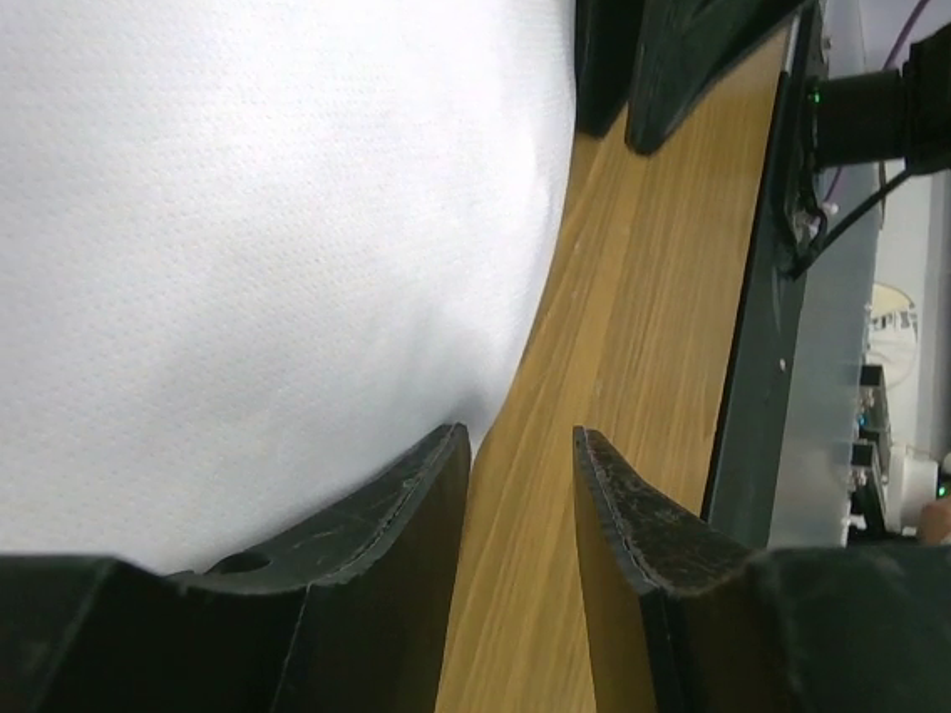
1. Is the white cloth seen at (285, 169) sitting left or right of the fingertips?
left
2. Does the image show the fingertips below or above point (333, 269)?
below
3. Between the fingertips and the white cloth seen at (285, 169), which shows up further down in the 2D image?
the fingertips
